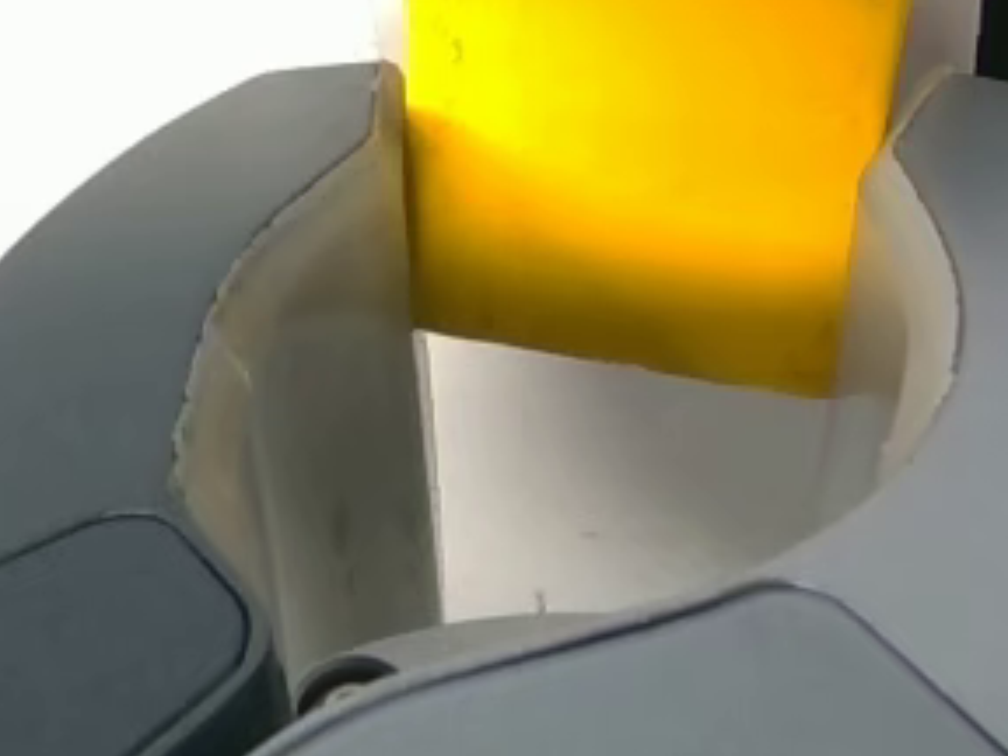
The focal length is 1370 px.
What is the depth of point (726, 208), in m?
0.108
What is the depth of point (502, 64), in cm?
11.0
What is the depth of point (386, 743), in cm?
5.9
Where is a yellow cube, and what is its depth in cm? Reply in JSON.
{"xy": [656, 82], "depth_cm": 10.6}
